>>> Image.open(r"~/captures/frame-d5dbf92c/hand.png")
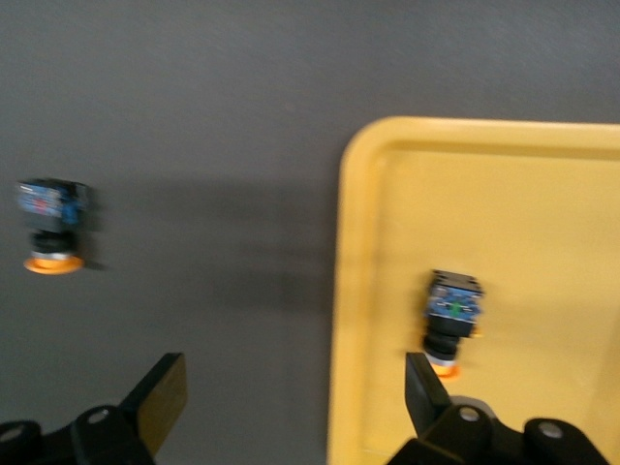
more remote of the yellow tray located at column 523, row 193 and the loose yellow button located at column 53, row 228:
loose yellow button
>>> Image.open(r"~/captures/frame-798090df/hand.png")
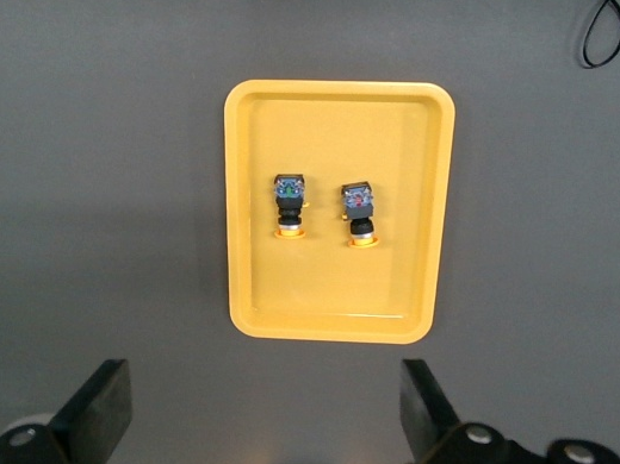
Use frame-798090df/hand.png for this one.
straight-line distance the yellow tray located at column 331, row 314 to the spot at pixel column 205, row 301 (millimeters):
176
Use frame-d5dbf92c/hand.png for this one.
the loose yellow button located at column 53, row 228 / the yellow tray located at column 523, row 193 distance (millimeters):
373
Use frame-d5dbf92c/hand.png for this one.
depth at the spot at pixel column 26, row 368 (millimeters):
406
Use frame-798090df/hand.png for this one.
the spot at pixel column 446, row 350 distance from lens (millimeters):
653
